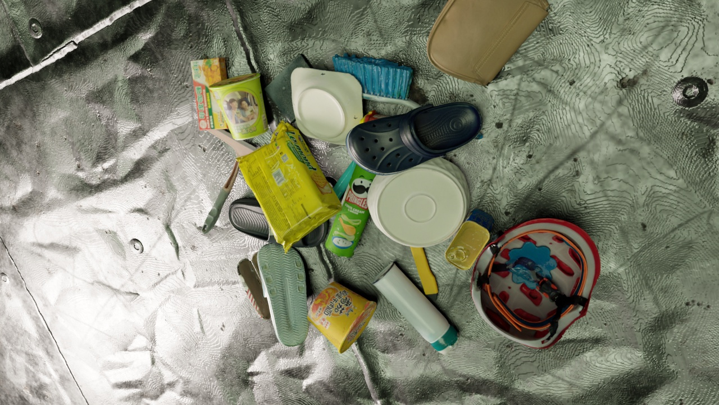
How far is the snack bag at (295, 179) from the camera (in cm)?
109.4
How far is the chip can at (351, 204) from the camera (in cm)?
109.7
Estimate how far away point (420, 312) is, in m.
1.091
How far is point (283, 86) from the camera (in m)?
1.085
